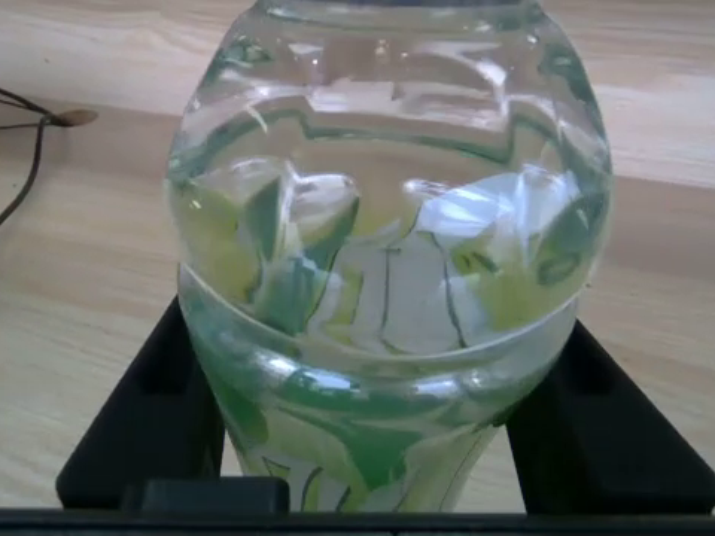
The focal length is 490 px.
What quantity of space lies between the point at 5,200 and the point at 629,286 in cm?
50.8

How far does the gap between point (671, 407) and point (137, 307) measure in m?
0.313

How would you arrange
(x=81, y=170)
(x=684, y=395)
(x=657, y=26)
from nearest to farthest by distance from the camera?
(x=684, y=395), (x=657, y=26), (x=81, y=170)

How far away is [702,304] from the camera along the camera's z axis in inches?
13.34

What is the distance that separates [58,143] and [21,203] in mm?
117

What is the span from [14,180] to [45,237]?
0.117 meters

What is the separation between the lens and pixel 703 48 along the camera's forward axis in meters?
0.361

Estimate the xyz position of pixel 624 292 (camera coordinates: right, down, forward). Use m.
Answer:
(0.182, 0.017, 0.346)

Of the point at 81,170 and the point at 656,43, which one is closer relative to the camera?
the point at 656,43

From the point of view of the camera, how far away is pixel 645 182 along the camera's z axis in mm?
433

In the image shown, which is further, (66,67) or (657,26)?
(66,67)

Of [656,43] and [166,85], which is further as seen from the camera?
[166,85]

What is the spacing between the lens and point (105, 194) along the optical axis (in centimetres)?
42.8

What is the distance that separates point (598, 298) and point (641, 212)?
0.405 ft

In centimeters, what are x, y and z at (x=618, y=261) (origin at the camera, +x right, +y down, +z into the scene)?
(19.3, -0.5, 37.5)

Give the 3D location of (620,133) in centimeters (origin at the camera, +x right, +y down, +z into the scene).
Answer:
(21.2, -10.9, 40.8)

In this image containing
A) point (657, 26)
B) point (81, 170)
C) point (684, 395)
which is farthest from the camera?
point (81, 170)

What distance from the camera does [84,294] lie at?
31.7 cm

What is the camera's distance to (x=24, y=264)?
0.342 meters

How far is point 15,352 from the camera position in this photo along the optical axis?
0.272 m

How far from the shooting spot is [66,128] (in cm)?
51.7

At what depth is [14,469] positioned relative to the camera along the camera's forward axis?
0.706 ft
